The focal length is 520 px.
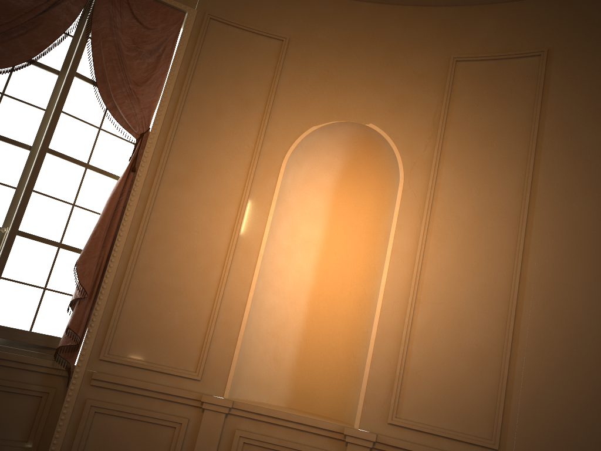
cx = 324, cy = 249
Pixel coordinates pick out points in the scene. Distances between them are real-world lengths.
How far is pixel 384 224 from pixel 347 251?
40 centimetres

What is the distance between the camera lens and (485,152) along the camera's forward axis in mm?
3778

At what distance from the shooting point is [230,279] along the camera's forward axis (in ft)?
12.6

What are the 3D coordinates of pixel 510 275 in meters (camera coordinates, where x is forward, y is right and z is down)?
(3.43, 1.23, 0.17)

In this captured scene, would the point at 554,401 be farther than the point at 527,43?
No

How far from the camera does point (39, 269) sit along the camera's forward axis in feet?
11.9

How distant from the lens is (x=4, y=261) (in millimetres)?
3488

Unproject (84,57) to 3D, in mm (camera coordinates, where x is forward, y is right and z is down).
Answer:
(3893, -1798, -1438)

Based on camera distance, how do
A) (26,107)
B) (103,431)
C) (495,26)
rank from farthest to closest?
(495,26), (26,107), (103,431)

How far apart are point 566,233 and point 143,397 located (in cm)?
303

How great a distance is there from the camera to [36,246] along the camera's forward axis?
363 centimetres

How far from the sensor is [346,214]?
441cm

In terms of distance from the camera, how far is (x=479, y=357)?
3.37 metres

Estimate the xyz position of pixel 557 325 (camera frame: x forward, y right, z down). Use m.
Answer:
(3.20, 1.43, 0.47)

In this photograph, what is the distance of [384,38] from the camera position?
14.1 feet

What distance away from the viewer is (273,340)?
408 cm

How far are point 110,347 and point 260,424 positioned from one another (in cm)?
116

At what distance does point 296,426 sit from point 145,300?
4.54ft

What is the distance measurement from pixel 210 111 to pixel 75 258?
1.50 m

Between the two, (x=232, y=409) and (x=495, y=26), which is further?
(x=495, y=26)

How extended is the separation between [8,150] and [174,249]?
4.37 feet

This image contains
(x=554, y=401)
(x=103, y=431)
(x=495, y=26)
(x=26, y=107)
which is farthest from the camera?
(x=495, y=26)

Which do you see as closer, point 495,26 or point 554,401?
point 554,401
